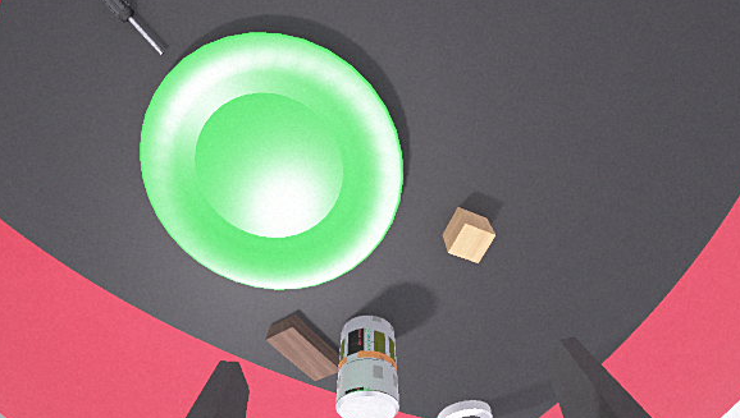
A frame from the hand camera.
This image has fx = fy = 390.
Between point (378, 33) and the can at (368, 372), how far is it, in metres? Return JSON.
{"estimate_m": 0.328}
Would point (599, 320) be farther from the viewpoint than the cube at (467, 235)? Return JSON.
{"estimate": true}
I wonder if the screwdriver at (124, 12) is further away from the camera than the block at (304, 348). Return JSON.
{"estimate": false}
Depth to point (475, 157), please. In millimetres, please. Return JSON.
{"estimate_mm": 367}
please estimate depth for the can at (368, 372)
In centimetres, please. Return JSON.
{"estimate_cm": 37.2}
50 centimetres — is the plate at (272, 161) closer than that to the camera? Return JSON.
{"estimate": true}
